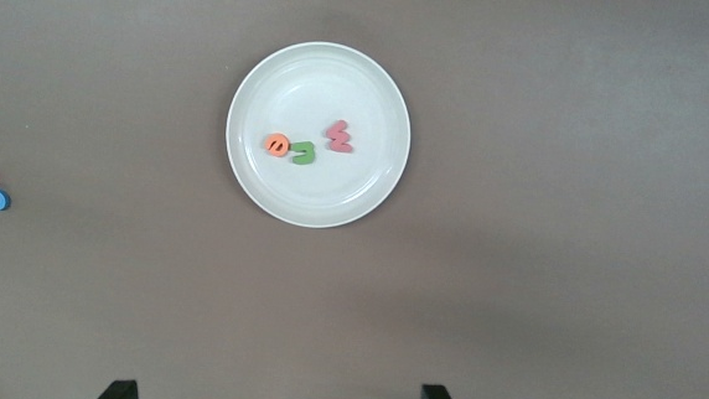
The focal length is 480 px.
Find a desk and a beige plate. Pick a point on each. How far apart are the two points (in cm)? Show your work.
Desk: at (537, 293), depth ~ 58.0 cm
Beige plate: at (373, 187), depth ~ 54.0 cm
Gap across the image ~ 23.9 cm
Depth gap = 58.0 - 54.0 = 4.0 cm
Total distance = sqrt(gap across the image**2 + depth gap**2) = sqrt(23.9**2 + 4.0**2) = 24.2 cm
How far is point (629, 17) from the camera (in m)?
0.499
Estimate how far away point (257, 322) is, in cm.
60.0
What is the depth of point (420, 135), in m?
0.536
